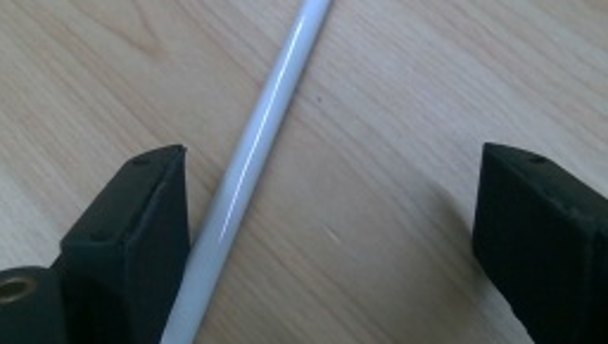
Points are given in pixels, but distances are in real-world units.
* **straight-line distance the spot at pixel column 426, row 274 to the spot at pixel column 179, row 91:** 2.6 inches
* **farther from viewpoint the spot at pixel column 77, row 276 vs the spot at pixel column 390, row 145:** the spot at pixel column 390, row 145
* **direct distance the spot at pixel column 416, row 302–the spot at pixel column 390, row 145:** 1.3 inches
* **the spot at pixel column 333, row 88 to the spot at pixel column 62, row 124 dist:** 2.4 inches
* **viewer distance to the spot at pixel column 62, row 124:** 4.5 inches
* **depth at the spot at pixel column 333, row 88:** 4.7 inches
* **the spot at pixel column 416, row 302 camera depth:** 4.2 inches
